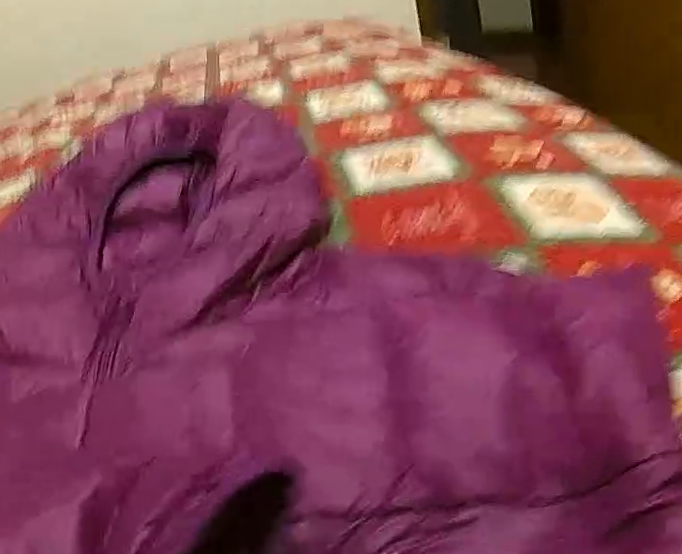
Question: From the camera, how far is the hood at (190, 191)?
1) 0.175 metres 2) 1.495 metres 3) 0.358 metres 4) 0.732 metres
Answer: 3

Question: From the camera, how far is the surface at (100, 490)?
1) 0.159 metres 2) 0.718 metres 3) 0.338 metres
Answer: 1

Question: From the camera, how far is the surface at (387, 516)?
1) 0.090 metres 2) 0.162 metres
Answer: 2

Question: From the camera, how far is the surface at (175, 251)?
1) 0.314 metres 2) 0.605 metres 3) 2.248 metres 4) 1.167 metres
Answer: 1

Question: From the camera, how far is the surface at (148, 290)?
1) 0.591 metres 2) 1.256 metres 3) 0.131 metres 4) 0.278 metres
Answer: 4

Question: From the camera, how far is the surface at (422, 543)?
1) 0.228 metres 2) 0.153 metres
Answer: 2

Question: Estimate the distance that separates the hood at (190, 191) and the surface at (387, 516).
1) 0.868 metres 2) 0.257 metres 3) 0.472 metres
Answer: 2

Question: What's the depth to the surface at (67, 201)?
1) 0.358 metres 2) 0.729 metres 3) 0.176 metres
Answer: 1

